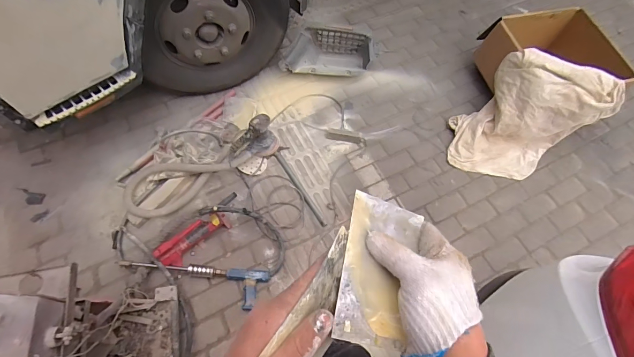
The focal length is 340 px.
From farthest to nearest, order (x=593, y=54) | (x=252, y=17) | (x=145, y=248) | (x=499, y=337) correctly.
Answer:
(x=593, y=54) → (x=252, y=17) → (x=145, y=248) → (x=499, y=337)

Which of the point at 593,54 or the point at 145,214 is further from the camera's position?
the point at 593,54

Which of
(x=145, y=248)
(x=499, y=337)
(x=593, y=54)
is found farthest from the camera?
(x=593, y=54)

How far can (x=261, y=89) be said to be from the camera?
5.978 feet

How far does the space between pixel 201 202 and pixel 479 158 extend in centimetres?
134.6

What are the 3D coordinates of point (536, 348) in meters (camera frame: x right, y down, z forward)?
(0.508, 0.393, 0.786)

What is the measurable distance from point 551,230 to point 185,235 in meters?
1.59

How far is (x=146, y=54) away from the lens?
58.21 inches

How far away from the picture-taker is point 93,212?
4.861 ft

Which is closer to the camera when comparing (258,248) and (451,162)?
(258,248)

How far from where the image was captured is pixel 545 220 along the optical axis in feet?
5.09

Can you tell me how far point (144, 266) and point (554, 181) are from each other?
189.1 centimetres

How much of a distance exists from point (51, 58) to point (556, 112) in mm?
1945

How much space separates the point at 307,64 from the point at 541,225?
1.39m

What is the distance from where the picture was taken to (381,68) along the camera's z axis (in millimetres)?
1862

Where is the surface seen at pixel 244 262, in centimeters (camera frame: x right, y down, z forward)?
(-30.0, 35.1, 141.2)

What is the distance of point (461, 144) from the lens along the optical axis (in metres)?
1.68

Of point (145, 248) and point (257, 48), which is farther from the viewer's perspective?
point (257, 48)

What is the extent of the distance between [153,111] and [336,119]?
3.155 feet

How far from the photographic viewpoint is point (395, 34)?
206.1cm

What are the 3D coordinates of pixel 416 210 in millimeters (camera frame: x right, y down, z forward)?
(458, 146, 1557)

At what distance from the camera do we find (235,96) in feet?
5.73

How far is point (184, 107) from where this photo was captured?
176.5 centimetres
